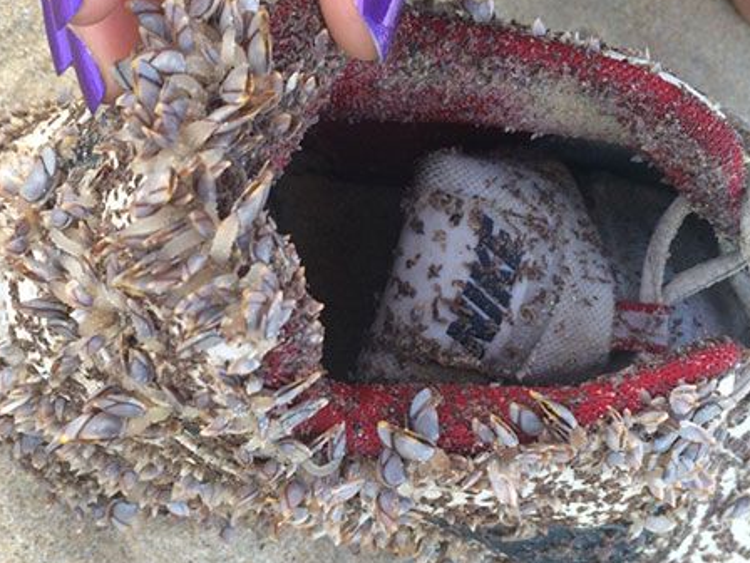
Q: Can you estimate how wide the shoe tongue actually is?
A: Approximately 5.4cm.
Q: Please report the distance between the lens and the shoe tongue.
A: Roughly 36.7cm from the viewpoint.
